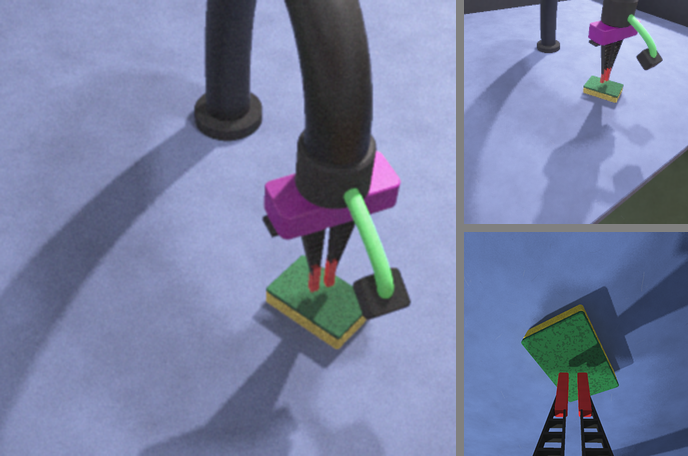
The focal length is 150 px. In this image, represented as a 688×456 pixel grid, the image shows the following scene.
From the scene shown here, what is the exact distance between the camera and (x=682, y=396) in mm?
215

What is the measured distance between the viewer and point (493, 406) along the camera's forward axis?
0.720ft

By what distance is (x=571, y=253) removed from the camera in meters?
0.12

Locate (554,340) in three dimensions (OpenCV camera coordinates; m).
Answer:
(-0.020, -0.003, 0.132)

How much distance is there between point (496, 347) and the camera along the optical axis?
0.16 meters

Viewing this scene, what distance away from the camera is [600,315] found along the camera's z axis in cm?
14.6

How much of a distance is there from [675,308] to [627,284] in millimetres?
55

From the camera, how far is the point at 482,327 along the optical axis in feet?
0.49

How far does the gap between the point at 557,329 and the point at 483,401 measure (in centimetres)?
17.8

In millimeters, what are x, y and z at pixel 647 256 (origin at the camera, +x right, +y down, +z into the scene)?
(58, -71, 120)

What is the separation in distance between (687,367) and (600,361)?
12.0 cm

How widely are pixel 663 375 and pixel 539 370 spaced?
158 millimetres

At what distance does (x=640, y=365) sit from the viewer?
18.2 centimetres

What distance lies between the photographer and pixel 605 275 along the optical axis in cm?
12.7

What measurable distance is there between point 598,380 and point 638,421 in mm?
149

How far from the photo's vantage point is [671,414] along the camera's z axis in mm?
238

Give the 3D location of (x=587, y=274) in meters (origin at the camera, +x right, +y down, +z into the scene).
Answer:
(0.009, -0.059, 0.126)
